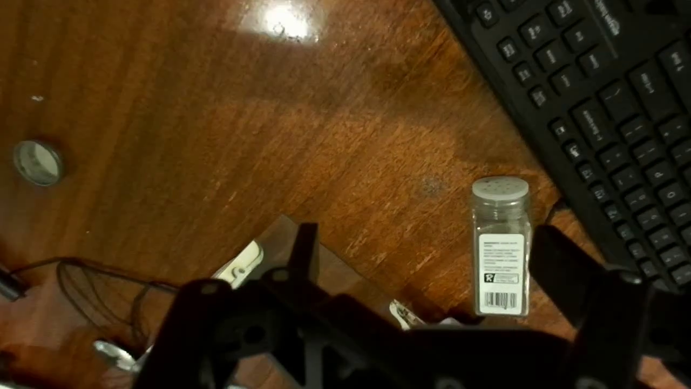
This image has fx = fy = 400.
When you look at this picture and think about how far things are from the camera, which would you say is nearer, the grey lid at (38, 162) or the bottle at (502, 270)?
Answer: I'd say the bottle.
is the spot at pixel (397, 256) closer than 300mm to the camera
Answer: nope
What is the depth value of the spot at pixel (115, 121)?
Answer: It's about 34.7cm away.
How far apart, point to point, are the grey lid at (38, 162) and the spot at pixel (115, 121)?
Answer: Close to 10.1cm.
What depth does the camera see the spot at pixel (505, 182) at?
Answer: The spot at pixel (505, 182) sits about 29.9cm away.
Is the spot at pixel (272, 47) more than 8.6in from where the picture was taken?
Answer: yep
